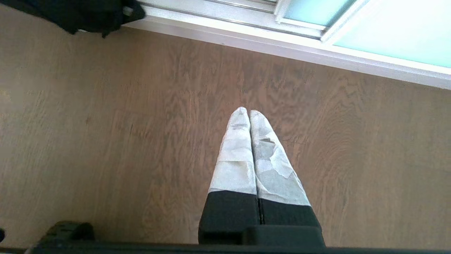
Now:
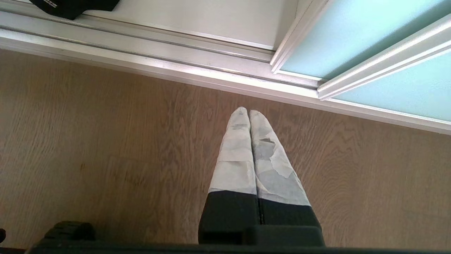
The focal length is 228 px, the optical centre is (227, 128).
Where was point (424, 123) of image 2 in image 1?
[426, 73]
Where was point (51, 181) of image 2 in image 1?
[58, 135]
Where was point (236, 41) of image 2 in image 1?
out of view
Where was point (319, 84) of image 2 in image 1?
[322, 33]
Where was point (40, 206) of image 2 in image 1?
[48, 159]
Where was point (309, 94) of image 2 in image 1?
[313, 44]
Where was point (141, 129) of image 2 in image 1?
[147, 83]
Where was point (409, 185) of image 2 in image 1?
[412, 139]
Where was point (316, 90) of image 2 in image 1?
[319, 40]
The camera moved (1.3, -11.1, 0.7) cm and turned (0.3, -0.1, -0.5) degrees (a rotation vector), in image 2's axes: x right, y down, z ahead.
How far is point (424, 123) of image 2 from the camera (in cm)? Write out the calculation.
Same point in image 1: (426, 73)
Lens distortion: small
Corrected for the turn = (426, 73) rotated by (-0.3, 0.1, 0.5) degrees = (427, 76)
Parallax in y = 76 - 123 = -47 px
Pixels from centre = 76 - 128 = -52 px
Depth = (focal length * move down - pixels from centre * move ahead) / parallax = (228 * (-11.1) - (-52) * 0.7) / (-47) = (-2530.8 - (-36.4)) / (-47) = -2494.4 / (-47) = 53.1 cm
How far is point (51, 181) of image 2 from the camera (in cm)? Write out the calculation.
Same point in image 1: (58, 135)
Lens distortion: small
Corrected for the turn = (58, 135) rotated by (-0.3, 0.1, 0.5) degrees = (59, 135)
Parallax in y = 135 - 181 = -46 px
Pixels from centre = 135 - 128 = 7 px
Depth = (focal length * move down - pixels from centre * move ahead) / parallax = (228 * (-11.1) - 7 * 0.7) / (-46) = (-2530.8 - 4.9) / (-46) = -2535.7 / (-46) = 55.1 cm
